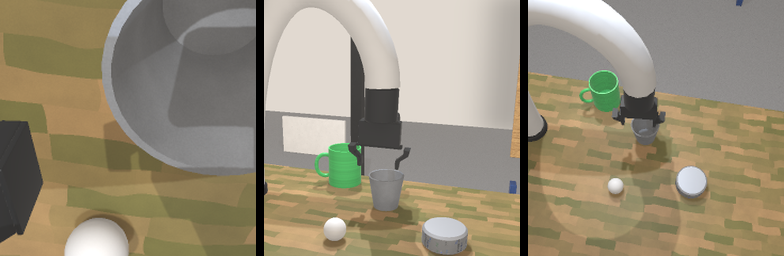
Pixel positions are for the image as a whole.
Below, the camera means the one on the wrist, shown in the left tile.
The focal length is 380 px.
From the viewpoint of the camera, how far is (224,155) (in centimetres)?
14.4

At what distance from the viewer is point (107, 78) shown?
12.2cm

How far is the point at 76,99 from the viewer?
22.2cm

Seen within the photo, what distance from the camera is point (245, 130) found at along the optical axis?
0.149m

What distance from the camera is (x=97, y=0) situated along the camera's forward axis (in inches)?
7.25

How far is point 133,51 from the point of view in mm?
142

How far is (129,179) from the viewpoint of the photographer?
25.5cm
